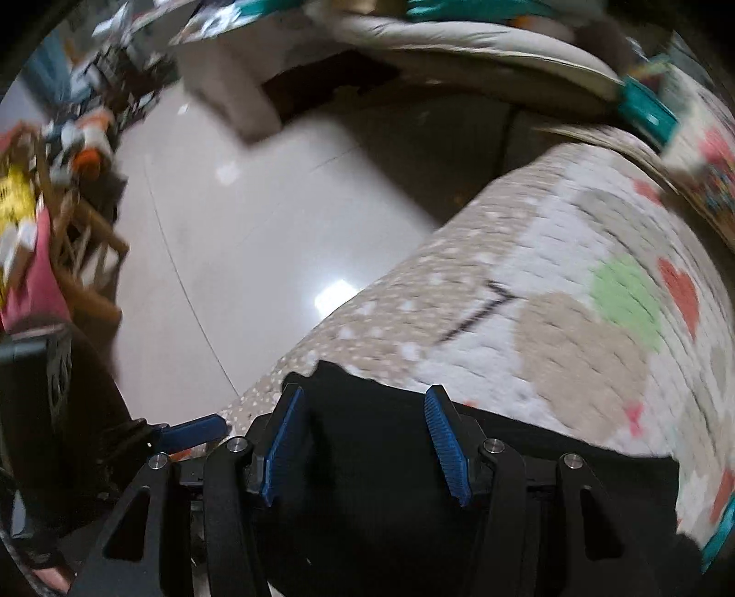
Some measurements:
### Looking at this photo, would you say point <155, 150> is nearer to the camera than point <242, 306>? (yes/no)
no

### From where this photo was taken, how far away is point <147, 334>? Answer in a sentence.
The distance from the camera to point <147, 334> is 22.8 inches.

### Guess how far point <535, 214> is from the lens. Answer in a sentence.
In camera coordinates, point <535, 214> has a depth of 7.6 inches.

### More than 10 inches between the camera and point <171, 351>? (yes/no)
yes

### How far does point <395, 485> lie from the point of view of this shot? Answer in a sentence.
The camera is separated from point <395, 485> by 4.2 inches.

